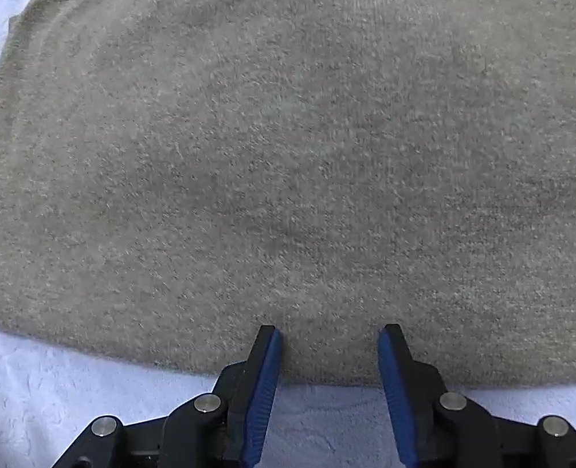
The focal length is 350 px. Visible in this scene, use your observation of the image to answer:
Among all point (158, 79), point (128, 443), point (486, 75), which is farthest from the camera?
point (158, 79)

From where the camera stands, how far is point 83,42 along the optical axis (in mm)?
179

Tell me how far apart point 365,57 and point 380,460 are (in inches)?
6.46

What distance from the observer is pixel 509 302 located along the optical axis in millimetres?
110

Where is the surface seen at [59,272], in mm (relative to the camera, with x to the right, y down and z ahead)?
(-123, 19, 160)

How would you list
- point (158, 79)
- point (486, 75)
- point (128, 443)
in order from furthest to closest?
point (158, 79), point (486, 75), point (128, 443)

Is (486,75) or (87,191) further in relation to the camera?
(87,191)

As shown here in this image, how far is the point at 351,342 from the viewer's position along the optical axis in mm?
122

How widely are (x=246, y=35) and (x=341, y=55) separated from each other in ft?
0.156

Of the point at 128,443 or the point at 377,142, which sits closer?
the point at 128,443

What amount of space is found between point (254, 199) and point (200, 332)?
0.186 feet

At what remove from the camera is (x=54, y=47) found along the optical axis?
7.35 inches

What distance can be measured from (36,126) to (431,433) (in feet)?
0.830

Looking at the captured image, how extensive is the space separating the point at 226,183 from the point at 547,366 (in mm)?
147

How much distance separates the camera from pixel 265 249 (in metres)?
0.133

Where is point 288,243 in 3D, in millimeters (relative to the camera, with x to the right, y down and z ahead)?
(0, 3, 131)

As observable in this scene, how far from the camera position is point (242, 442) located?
0.064m

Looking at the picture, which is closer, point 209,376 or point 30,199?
point 209,376

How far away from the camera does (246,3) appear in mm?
152

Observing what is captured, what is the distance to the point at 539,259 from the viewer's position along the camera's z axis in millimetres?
109

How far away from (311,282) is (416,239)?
41 mm

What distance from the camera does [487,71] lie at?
12.4 cm

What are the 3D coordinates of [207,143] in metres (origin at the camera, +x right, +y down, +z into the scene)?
(-0.035, -0.038, 0.144)
